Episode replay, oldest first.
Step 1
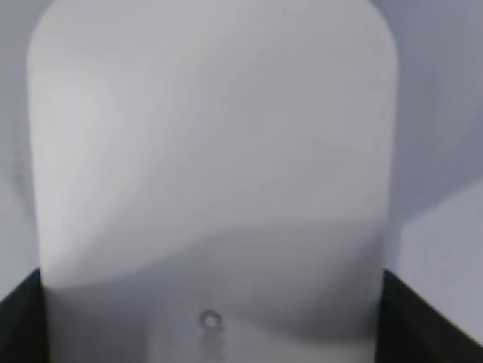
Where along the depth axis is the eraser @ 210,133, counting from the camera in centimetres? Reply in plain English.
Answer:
9.5 centimeters.
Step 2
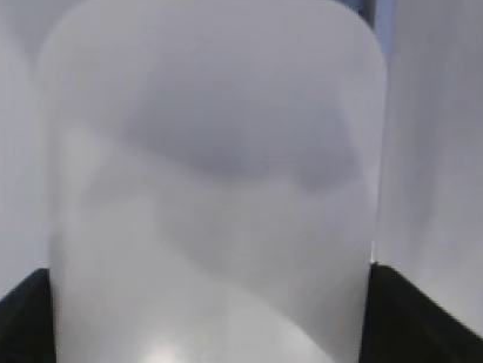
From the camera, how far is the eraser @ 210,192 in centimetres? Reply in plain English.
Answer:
I'd say 10.6 centimeters.
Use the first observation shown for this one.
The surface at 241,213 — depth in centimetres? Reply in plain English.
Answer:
It's roughly 9.8 centimeters from the lens.
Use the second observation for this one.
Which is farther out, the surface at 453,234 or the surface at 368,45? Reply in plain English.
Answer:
The surface at 453,234 is further.
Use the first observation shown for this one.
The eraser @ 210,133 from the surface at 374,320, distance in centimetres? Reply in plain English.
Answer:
About 4.5 centimeters.
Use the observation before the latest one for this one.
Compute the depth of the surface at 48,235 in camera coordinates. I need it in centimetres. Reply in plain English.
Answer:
Roughly 10.0 centimeters.
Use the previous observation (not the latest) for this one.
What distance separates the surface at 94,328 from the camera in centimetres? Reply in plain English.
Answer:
Estimated at 10.2 centimeters.
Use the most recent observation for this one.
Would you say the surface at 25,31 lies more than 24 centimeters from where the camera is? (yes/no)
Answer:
no
